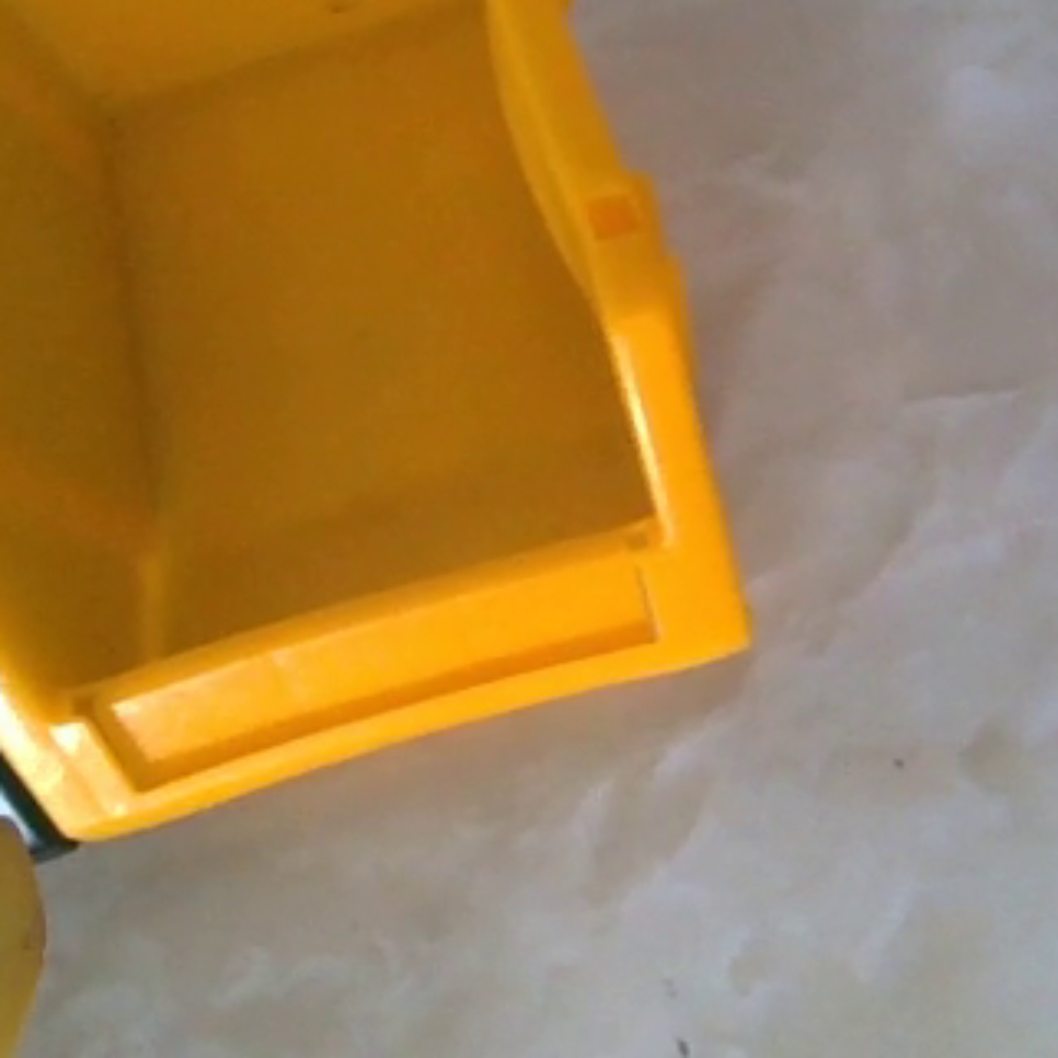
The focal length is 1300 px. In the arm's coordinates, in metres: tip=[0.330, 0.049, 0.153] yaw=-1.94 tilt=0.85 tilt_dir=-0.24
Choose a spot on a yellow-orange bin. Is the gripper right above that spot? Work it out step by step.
Yellow-orange bin: at (277, 432)
Spot straight below the gripper: (788, 905)
Offset right in the image ≈ -0.100 m
Offset up in the image ≈ 0.092 m
Image right, in the arm's axes = (cos(yaw), sin(yaw)) = (cos(-1.94), sin(-1.94)) = (-0.361, -0.933)
Image up, in the arm's axes = (-sin(yaw), cos(yaw)) = (0.933, -0.361)
Move = offset right · image right + offset up · image up = -0.100 · (-0.361, -0.933) + 0.092 · (0.933, -0.361) = (0.122, 0.060) m
Goal = tip + move = (0.330, 0.049) + (0.122, 0.060) = (0.452, 0.109) m
Distance to move = √(0.122² + 0.060²) = 0.136 m
Lined up (within 0.02 m)? 0.136 ≥ 0.02, so no
